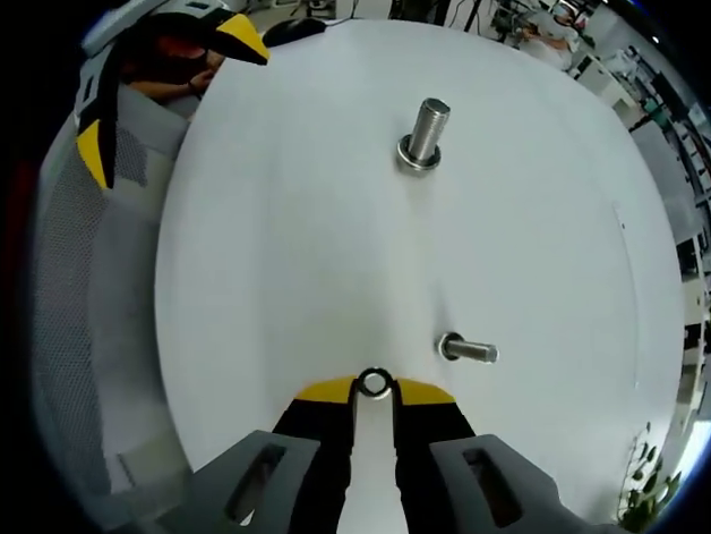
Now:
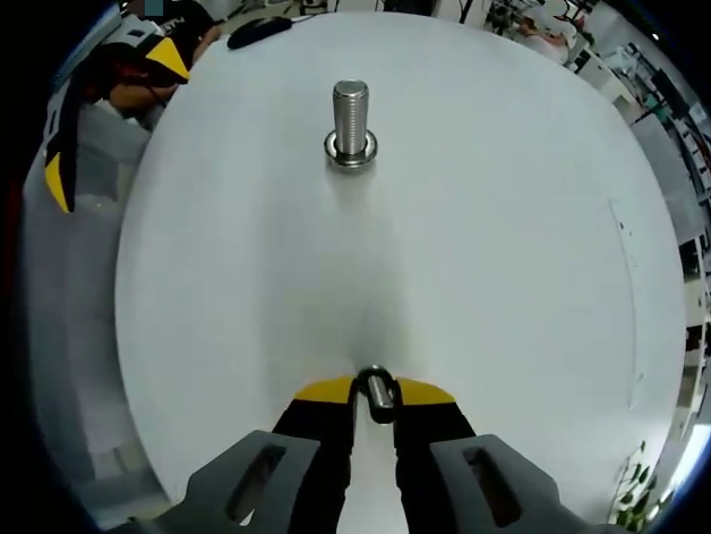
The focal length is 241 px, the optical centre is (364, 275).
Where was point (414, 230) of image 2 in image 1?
[470, 227]
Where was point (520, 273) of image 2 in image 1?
[547, 264]
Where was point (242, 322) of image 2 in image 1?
[323, 307]
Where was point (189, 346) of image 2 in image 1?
[258, 335]
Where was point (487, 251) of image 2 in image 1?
[523, 245]
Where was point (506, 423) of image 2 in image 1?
[542, 390]
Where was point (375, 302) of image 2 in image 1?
[445, 285]
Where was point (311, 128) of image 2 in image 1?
[373, 132]
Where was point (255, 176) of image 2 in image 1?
[324, 170]
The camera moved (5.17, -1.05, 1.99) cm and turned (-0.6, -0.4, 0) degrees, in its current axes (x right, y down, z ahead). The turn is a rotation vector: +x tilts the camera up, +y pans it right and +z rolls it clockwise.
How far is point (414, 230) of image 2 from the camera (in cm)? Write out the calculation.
Same point in image 1: (470, 227)
Lens distortion: too large to triangulate
Depth by eye ≈ 15.3 cm
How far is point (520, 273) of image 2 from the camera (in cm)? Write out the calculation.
Same point in image 1: (547, 264)
Lens distortion: too large to triangulate
Depth by eye ≈ 15.1 cm
